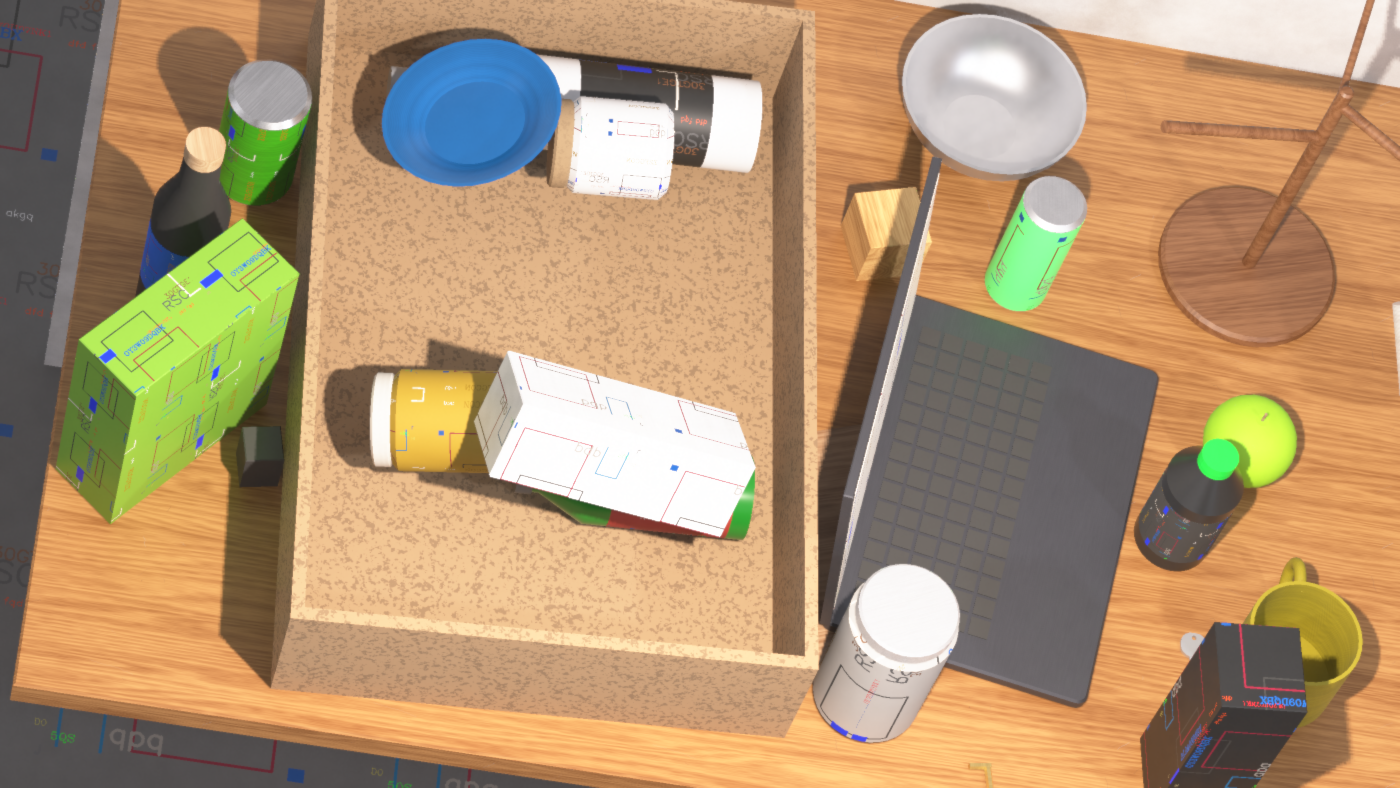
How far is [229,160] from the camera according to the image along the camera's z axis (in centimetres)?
386.4

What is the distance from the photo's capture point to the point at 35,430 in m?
4.721

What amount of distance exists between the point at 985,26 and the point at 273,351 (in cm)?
72.0

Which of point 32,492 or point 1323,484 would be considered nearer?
point 1323,484

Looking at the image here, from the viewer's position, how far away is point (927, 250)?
3.970 metres

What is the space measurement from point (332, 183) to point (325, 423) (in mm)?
223

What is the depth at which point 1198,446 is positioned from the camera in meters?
3.856

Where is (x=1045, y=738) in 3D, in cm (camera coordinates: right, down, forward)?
(27.1, 27.0, 381.4)

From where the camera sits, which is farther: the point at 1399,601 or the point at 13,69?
the point at 13,69

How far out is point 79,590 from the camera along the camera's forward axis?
3710 mm

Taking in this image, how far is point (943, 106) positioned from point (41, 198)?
115.1 centimetres

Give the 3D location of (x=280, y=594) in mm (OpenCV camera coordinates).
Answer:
(-319, 153, 3703)

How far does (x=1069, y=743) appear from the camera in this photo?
12.519ft

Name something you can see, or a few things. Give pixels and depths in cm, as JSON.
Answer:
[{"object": "laptop", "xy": [995, 482], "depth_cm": 390.4}, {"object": "jar", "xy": [612, 148], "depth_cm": 386.5}]

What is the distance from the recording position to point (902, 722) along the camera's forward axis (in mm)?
3756

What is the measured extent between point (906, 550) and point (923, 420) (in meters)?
0.121

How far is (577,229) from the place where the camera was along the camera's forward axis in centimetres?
395.6
